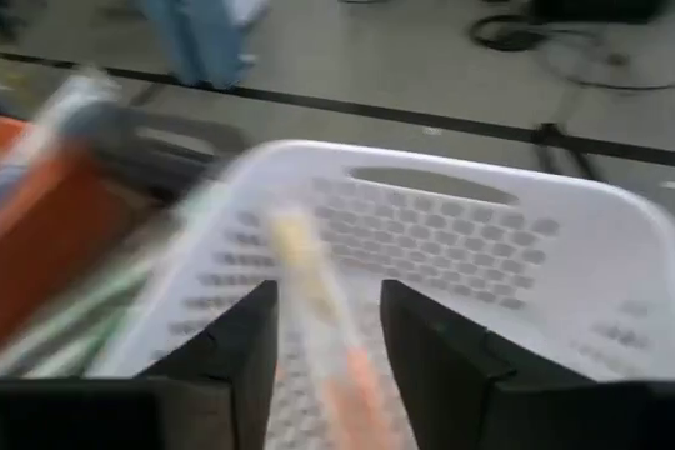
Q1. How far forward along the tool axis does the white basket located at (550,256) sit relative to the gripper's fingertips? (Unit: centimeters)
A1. 3.7 cm

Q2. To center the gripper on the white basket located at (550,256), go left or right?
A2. Right

